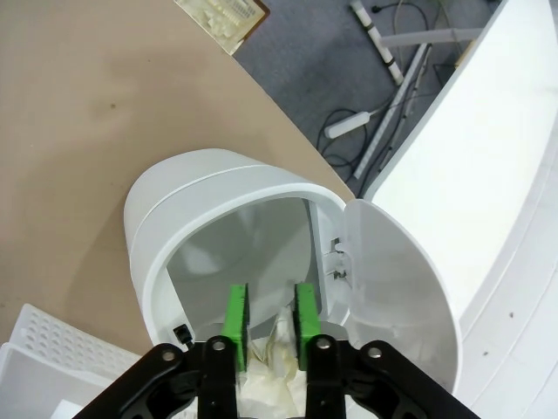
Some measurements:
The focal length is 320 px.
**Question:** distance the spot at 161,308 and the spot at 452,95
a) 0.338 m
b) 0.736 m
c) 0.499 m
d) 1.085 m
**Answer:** c

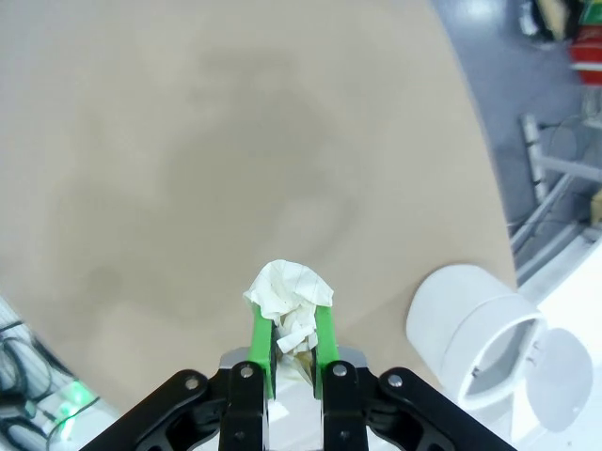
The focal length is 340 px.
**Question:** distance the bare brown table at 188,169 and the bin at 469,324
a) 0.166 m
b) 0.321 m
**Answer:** b

